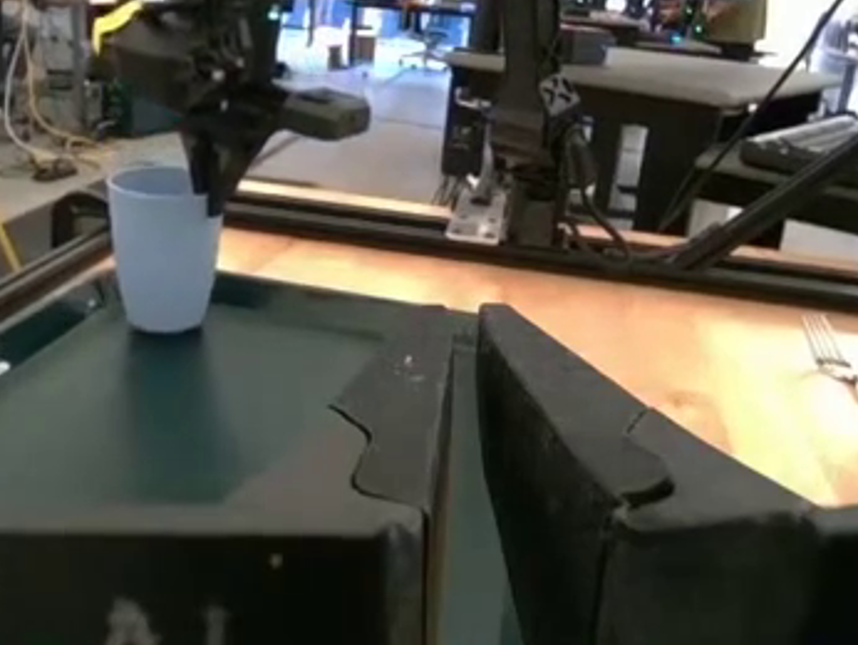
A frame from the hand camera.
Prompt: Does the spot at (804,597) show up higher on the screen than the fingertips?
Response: No.

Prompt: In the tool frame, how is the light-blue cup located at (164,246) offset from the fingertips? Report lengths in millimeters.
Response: 157 millimeters to the left, 143 millimeters down, 385 millimeters forward.

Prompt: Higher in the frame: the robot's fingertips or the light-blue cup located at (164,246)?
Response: The light-blue cup located at (164,246).

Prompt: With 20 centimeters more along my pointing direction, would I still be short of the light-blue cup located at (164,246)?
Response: yes

